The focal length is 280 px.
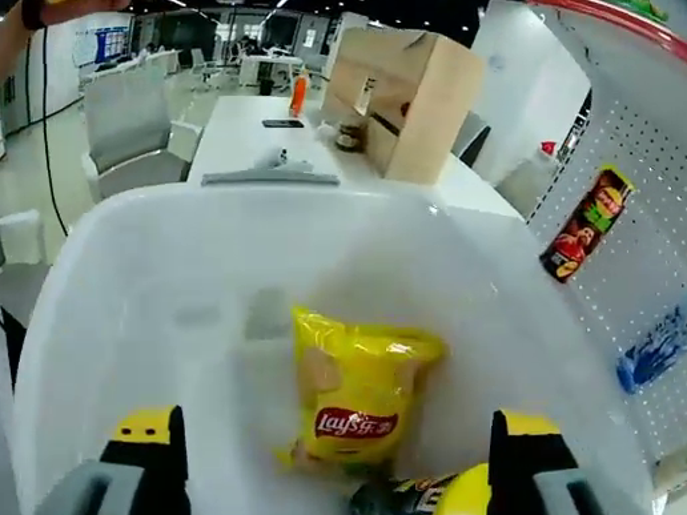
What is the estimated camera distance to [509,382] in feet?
0.516

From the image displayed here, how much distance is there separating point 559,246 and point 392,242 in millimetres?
305

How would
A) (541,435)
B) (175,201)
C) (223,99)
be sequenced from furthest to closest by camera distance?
(223,99)
(175,201)
(541,435)

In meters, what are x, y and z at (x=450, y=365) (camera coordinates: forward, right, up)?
(0.203, 0.087, -0.086)

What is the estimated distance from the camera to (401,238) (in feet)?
0.820

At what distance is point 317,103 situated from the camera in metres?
1.432

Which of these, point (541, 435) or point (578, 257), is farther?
point (578, 257)

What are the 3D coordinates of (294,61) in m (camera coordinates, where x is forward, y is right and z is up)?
(4.412, -0.925, 3.804)

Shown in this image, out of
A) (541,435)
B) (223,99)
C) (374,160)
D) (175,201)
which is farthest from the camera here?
(223,99)

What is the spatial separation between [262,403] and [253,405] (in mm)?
11

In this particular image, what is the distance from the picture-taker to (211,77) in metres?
4.569

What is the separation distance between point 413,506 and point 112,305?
0.852 ft

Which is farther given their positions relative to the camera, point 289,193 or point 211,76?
point 211,76

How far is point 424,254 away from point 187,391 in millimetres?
304

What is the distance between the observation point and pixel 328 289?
0.293 metres

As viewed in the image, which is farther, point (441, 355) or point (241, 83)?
point (241, 83)

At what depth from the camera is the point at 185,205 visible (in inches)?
7.14

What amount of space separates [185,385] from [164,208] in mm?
219

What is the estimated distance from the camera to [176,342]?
26.4cm

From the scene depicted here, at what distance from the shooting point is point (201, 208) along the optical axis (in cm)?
18.8

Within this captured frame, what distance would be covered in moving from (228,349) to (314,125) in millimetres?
1023

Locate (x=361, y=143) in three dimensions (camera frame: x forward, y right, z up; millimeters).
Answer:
(943, 64, 409)

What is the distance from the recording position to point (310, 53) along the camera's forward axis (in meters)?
5.518
